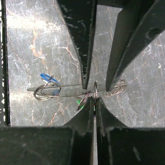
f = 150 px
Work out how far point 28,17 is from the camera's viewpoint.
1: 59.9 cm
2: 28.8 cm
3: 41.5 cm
2
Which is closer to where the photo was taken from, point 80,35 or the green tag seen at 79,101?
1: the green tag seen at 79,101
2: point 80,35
2
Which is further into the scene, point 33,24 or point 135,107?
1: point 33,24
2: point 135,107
2
